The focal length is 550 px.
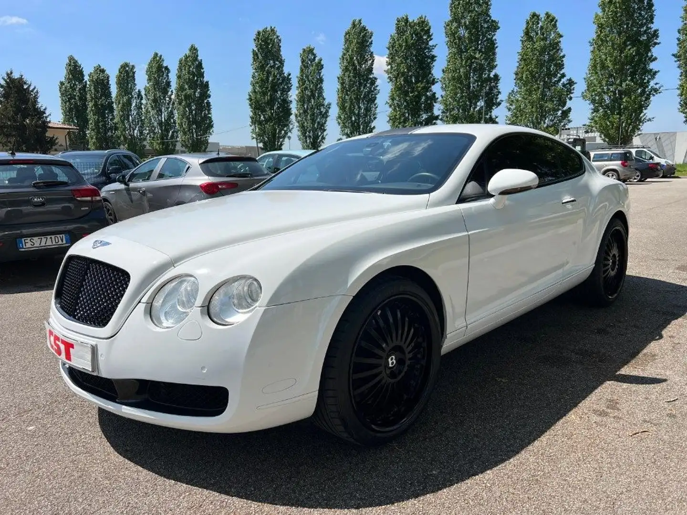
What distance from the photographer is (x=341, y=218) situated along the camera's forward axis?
8.38 ft

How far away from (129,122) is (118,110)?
152 centimetres

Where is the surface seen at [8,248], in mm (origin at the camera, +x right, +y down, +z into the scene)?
(-3513, -98, 5812)

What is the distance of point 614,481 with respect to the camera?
7.12ft

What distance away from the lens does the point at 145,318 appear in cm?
211

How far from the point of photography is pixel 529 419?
2.69 m

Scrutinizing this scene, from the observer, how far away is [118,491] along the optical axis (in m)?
2.16

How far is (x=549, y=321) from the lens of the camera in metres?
4.25

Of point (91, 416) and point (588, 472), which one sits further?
point (91, 416)

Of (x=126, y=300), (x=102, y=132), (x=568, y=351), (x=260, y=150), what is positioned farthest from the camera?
(x=102, y=132)

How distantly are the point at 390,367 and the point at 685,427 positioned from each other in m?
1.45

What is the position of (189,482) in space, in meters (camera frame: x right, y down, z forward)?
(-0.62, 0.90, 2.21)

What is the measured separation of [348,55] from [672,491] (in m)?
41.9

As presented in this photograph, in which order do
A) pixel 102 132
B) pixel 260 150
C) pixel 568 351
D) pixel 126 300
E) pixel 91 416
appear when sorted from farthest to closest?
1. pixel 102 132
2. pixel 260 150
3. pixel 568 351
4. pixel 91 416
5. pixel 126 300

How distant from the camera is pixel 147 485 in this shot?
2.20 m

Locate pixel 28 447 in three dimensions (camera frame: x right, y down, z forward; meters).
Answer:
(-1.44, 0.87, 2.53)

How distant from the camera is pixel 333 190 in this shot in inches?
124

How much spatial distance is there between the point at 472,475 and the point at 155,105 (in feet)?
169

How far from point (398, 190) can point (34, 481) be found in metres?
2.13

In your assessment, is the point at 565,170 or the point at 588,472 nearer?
the point at 588,472

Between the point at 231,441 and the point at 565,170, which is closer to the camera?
the point at 231,441

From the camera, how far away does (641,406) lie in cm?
282

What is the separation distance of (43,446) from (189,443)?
671 millimetres
